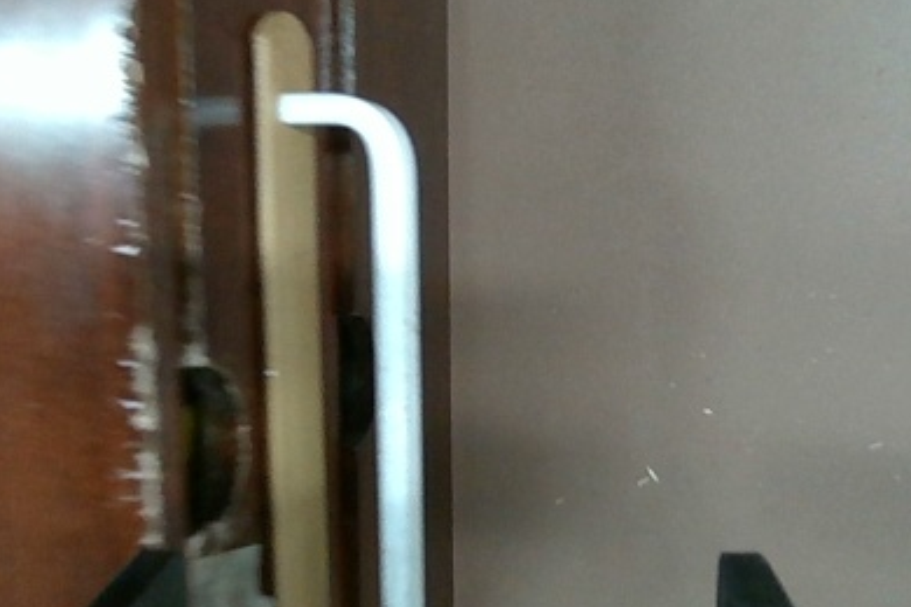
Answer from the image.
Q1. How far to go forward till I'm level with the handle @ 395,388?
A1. about 6.0 centimeters

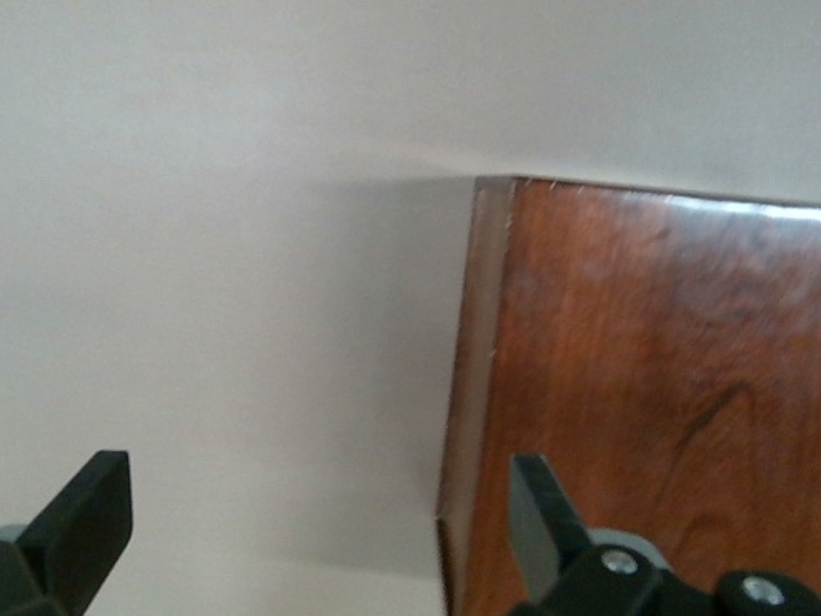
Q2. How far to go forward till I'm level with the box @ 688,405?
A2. about 23.6 centimeters

